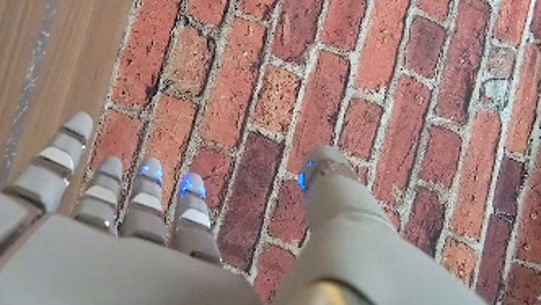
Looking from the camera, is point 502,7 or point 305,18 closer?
point 305,18

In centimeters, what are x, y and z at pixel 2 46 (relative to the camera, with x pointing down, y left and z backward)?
(-5.9, 15.7, -18.3)

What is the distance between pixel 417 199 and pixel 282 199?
0.707 feet

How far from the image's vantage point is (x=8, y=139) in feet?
0.72

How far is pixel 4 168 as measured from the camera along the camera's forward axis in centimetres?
22.2

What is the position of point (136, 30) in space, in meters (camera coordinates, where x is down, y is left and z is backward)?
(-0.169, 0.199, -0.505)

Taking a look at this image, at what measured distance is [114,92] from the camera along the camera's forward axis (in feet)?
1.61

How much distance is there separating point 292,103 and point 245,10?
14.9 cm

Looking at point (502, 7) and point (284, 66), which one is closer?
point (284, 66)

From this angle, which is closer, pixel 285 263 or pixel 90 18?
pixel 90 18

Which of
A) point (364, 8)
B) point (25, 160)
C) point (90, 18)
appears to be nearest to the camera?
point (25, 160)

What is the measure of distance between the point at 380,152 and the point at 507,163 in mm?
232

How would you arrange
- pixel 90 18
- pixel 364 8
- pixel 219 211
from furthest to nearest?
pixel 364 8, pixel 219 211, pixel 90 18

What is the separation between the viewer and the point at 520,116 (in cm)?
71.9

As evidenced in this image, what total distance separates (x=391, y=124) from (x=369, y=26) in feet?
0.47

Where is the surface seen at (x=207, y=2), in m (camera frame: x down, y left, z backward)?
(-0.210, 0.097, -0.541)

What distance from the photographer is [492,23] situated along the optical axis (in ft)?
2.28

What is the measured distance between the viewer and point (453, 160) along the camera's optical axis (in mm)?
659

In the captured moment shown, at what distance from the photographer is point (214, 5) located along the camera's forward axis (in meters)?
0.54

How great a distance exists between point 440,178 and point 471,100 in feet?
0.42

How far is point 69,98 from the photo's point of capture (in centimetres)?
32.6

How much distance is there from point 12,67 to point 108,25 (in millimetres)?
230

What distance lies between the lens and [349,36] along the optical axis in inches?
23.90
